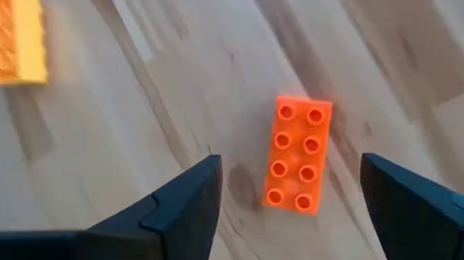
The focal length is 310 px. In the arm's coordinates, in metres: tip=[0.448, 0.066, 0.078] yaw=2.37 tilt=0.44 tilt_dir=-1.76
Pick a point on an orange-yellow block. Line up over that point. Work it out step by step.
Orange-yellow block: pixel (12, 36)
Going straight down, the gripper lands at: (313, 148)
Error right in the picture ≈ -0.209 m
Error up in the picture ≈ 0.071 m
Picture right, in the arm's axes = (cos(yaw), sin(yaw)) = (cos(2.37), sin(2.37)) = (-0.717, 0.697)
Picture up, in the arm's axes = (-sin(yaw), cos(yaw)) = (-0.697, -0.717)
Move = error right × picture right + error up × picture up = -0.209 × (-0.717, 0.697) + 0.071 × (-0.697, -0.717) = (0.100, -0.197) m
Goal = tip + move = (0.448, 0.066) + (0.100, -0.197) = (0.548, -0.131) m
Length of the move = √(0.100² + (-0.197)²) = 0.221 m
Lined up already (within 0.02 m)? 0.221 ≥ 0.02, so no
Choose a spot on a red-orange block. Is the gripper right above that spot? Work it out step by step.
Red-orange block: pixel (298, 156)
Going straight down, the gripper lands at: (313, 148)
Error right in the picture ≈ -0.009 m
Error up in the picture ≈ -0.006 m
Picture right, in the arm's axes = (cos(yaw), sin(yaw)) = (cos(2.37), sin(2.37)) = (-0.717, 0.697)
Picture up, in the arm's axes = (-sin(yaw), cos(yaw)) = (-0.697, -0.717)
Move = error right × picture right + error up × picture up = -0.009 × (-0.717, 0.697) + (-0.006) × (-0.697, -0.717) = (0.011, -0.002) m
Goal = tip + move = (0.448, 0.066) + (0.011, -0.002) = (0.459, 0.064) m
Length of the move = √(0.011² + (-0.002)²) = 0.011 m
Lined up (within 0.02 m)? 0.011 < 0.02, so yes
